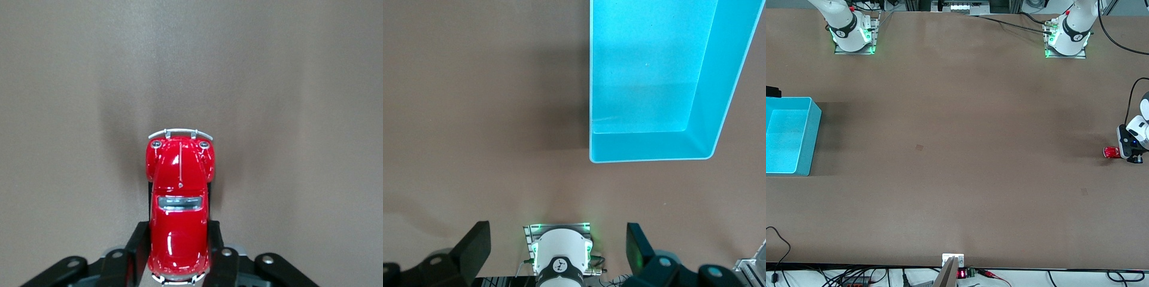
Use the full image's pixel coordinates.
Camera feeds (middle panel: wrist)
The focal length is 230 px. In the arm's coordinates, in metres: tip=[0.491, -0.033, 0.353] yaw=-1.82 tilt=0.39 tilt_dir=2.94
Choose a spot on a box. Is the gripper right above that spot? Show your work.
Box: at (728, 78)
Going straight down, the gripper lands at: (565, 90)
Error right in the image: about 0.277 m
Error up in the image: about 0.040 m
Image right, in the arm's axes = (cos(yaw), sin(yaw)) = (cos(-1.82), sin(-1.82)) = (-0.247, -0.969)
Image up, in the arm's axes = (-sin(yaw), cos(yaw)) = (0.969, -0.247)
Move = error right * image right + error up * image up = 0.277 * (-0.247, -0.969) + 0.040 * (0.969, -0.247) = (-0.030, -0.278) m
Goal = tip + move = (0.491, -0.033) + (-0.030, -0.278) = (0.461, -0.311) m
Distance to move = sqrt((-0.030)^2 + (-0.278)^2) = 0.280 m
Lined up (within 0.02 m)? 0.280 >= 0.02, so no
